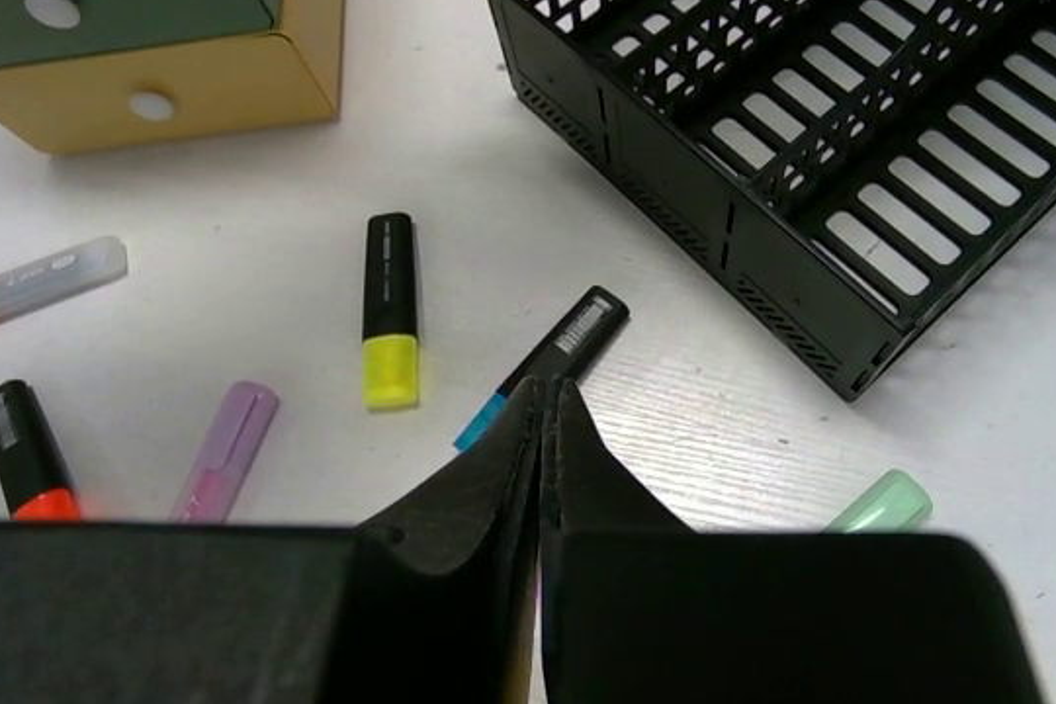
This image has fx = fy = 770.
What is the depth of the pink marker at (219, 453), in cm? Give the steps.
True size ≈ 2.5 cm
Edges: (202, 446), (250, 468)
Size in the image = √((250 - 202)² + (468 - 446)²) = 53 px
Depth = focal length · true size / size in the image = 770 · 2.5 / 53 = 36.3 cm
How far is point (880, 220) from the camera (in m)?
0.385
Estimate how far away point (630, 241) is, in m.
0.402
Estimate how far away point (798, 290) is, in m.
0.315
